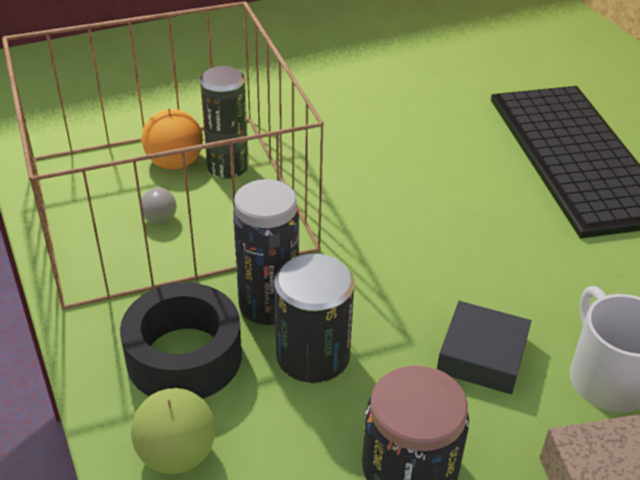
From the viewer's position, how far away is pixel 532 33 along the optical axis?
1.396 meters

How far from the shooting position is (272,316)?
35.38 inches

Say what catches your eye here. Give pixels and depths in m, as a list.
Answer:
- jar (263, 244): 0.833 m

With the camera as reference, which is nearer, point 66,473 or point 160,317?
point 160,317

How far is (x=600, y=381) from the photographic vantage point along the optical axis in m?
0.821

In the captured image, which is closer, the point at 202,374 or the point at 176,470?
the point at 176,470

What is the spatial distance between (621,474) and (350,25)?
88.5 cm

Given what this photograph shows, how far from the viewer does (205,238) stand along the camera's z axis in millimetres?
1014

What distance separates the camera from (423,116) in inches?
47.74

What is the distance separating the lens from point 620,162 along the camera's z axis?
111.6 centimetres

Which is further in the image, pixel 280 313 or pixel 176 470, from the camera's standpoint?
pixel 280 313

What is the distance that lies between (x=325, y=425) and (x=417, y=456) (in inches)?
5.36

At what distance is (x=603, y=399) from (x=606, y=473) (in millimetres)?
112

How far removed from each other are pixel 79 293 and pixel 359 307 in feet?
0.985

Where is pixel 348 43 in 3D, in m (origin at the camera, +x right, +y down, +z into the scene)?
(0.044, -0.304, 1.362)

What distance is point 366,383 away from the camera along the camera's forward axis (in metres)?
0.859

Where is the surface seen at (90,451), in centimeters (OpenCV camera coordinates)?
(-20.7, 19.1, 79.4)

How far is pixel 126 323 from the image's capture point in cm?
84.7
